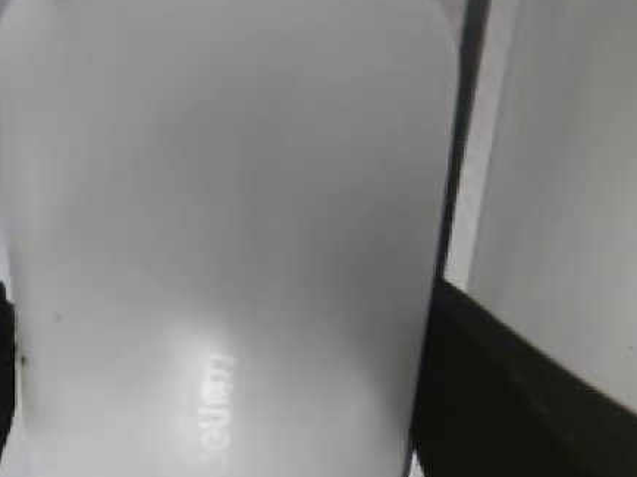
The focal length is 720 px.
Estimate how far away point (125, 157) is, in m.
0.098
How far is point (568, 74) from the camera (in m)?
0.127
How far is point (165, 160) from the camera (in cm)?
9.8
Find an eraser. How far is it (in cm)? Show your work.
Location: (219, 310)
Edges: (9, 253), (435, 253)
Span in pixels = 435 - 9 = 426 px
True span ~ 6.2 cm
Distance from the camera = focal length * true span / span in pixels = 720 * 6.2 / 426 = 10.5 cm
